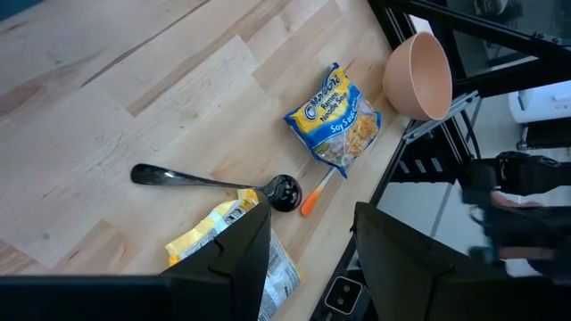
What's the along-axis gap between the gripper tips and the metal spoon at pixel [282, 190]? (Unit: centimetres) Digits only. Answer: 21.9
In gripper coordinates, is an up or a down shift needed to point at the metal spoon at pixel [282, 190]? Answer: down
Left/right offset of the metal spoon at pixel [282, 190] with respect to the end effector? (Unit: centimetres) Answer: left: 1.8
